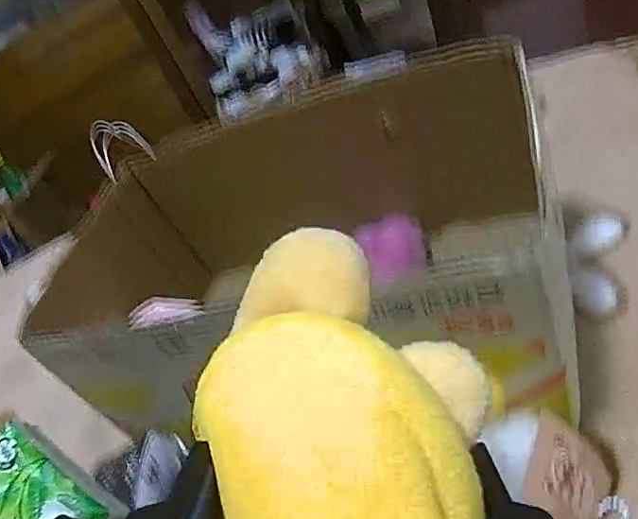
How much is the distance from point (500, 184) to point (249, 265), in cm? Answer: Approximately 17.6 centimetres
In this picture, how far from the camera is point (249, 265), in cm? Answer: Approximately 39.3 centimetres
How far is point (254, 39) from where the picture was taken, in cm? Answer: Approximately 137.1 centimetres
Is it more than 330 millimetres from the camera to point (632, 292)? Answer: No
